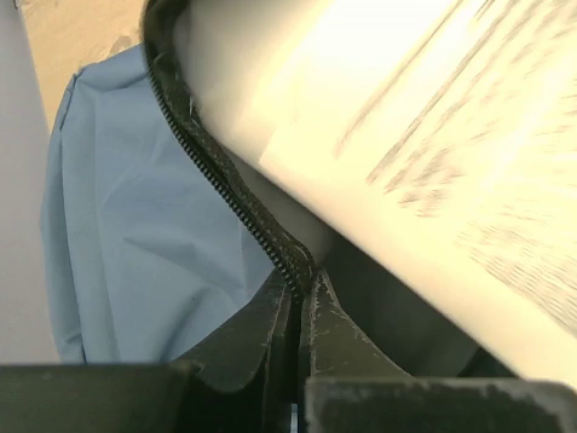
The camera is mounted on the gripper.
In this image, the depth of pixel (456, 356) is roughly 28 cm.
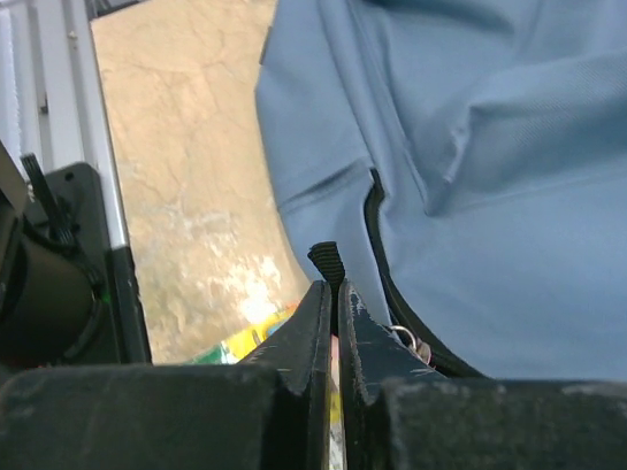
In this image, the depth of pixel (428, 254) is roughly 21 cm.
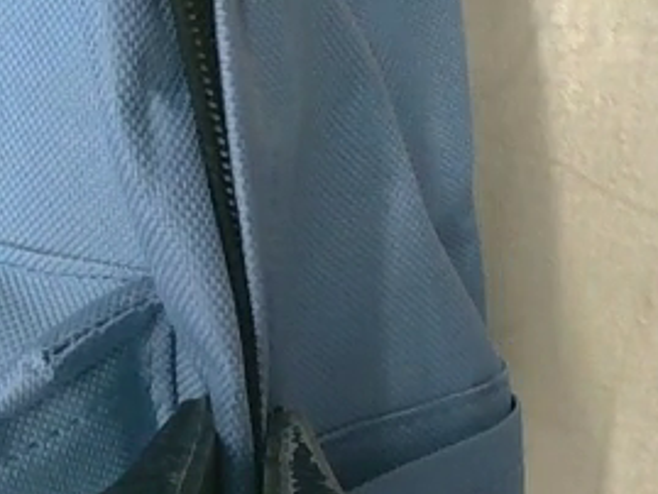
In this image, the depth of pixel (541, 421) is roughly 24 cm.
